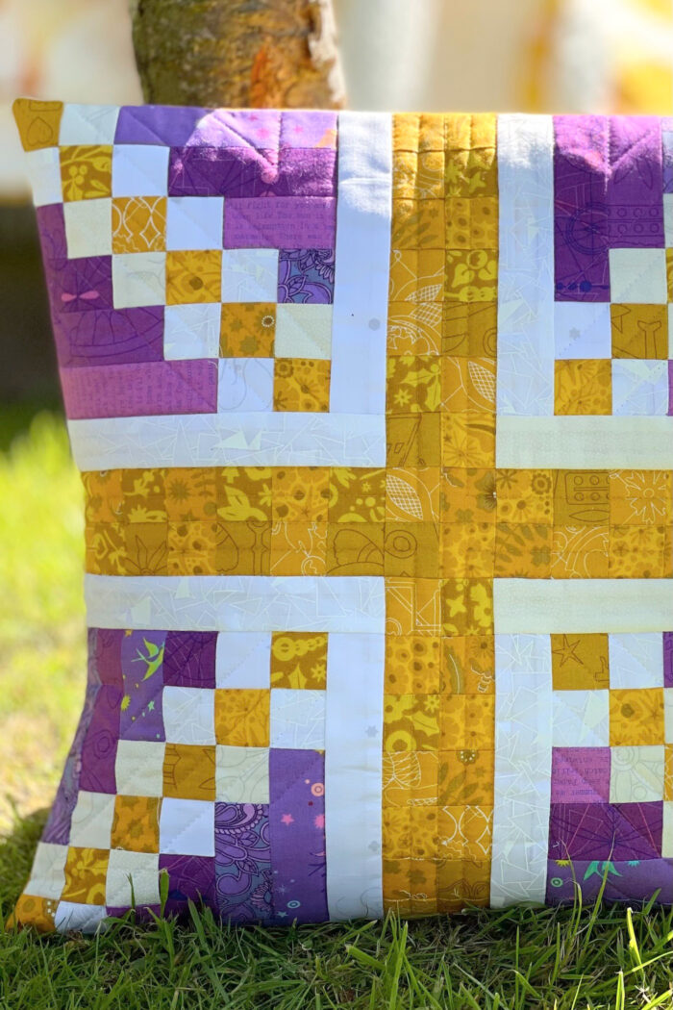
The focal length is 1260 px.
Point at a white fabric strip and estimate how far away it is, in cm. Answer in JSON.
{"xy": [228, 440], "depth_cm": 67.0}
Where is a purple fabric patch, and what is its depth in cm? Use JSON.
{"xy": [603, 197], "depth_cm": 67.6}
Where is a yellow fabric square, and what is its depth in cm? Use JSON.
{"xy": [242, 718], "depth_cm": 66.5}
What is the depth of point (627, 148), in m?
0.680
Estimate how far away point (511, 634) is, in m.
0.665
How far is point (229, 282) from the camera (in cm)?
67.6
